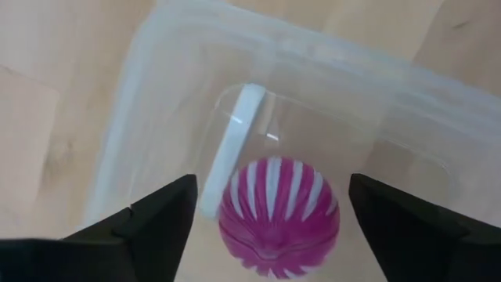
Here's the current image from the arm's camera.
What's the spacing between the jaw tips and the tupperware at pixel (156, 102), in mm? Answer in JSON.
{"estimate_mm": 89}
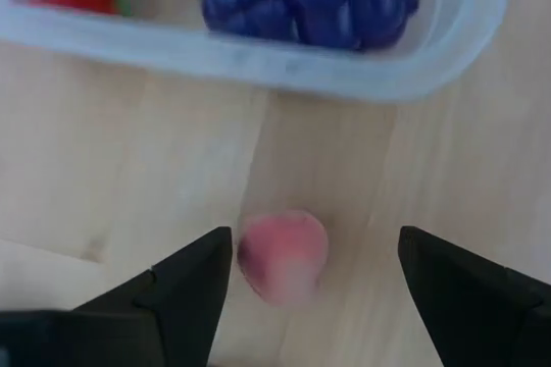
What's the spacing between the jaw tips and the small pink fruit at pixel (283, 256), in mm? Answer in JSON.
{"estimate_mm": 13}
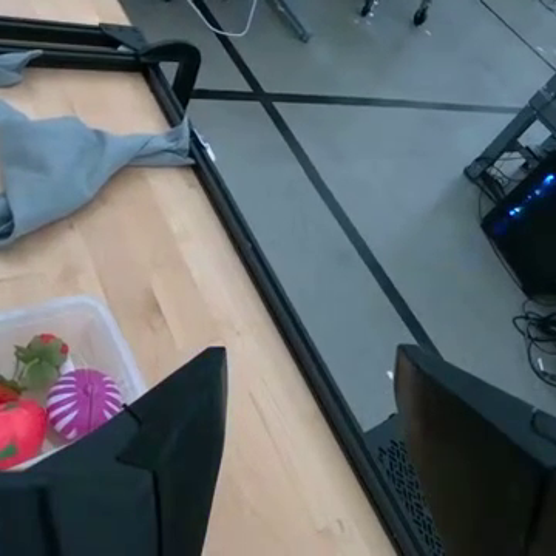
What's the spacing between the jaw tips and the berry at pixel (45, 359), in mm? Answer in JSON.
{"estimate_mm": 339}
